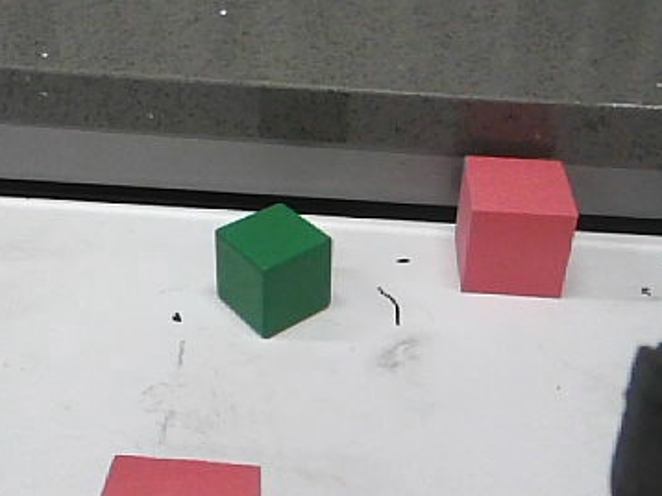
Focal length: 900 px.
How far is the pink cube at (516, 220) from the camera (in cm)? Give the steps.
Physical size ≈ 8.0 cm
Opposite edges: (512, 292), (521, 159)
Size in the image = √((521 − 512)² + (292 − 159)²) = 133 px
Distance from the camera = focal length × physical size ÷ size in the image = 900 × 8.0 ÷ 133 = 54.1 cm
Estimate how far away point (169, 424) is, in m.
0.447
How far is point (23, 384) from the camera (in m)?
0.466
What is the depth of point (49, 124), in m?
0.585
